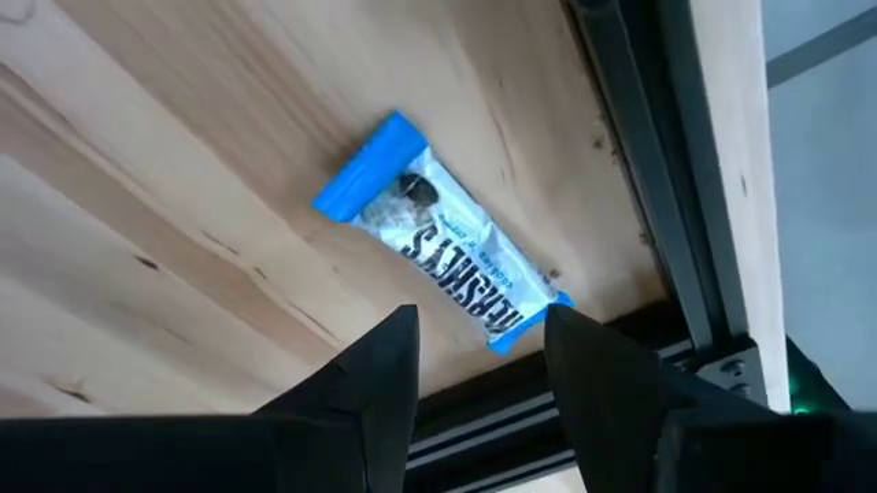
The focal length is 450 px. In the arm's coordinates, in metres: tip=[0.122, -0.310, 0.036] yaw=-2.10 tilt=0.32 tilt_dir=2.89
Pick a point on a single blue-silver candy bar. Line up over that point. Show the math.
Single blue-silver candy bar: at (441, 274)
Spot straight below the gripper: (470, 243)
Error right in the picture ≈ -0.008 m
Error up in the picture ≈ -0.010 m
Picture right, in the arm's axes = (cos(yaw), sin(yaw)) = (cos(-2.10), sin(-2.10)) = (-0.505, -0.863)
Picture up, in the arm's axes = (-sin(yaw), cos(yaw)) = (0.863, -0.505)
Move = error right × picture right + error up × picture up = -0.008 × (-0.505, -0.863) + (-0.010) × (0.863, -0.505) = (-0.005, 0.012) m
Target = tip + move = (0.122, -0.310) + (-0.005, 0.012) = (0.117, -0.298) m
Length of the move = √((-0.005)² + 0.012²) = 0.013 m
Lined up before moving (within 0.02 m)? 0.013 < 0.02, so yes
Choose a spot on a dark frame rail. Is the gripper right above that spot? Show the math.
Dark frame rail: at (644, 178)
Spot straight below the gripper: (470, 243)
Error right in the picture ≈ 0.045 m
Error up in the picture ≈ 0.024 m
Picture right, in the arm's axes = (cos(yaw), sin(yaw)) = (cos(-2.10), sin(-2.10)) = (-0.505, -0.863)
Picture up, in the arm's axes = (-sin(yaw), cos(yaw)) = (0.863, -0.505)
Move = error right × picture right + error up × picture up = 0.045 × (-0.505, -0.863) + 0.024 × (0.863, -0.505) = (-0.002, -0.051) m
Target = tip + move = (0.122, -0.310) + (-0.002, -0.051) = (0.120, -0.361) m
Length of the move = √((-0.002)² + (-0.051)²) = 0.051 m
Lined up (within 0.02 m)? 0.051 ≥ 0.02, so no
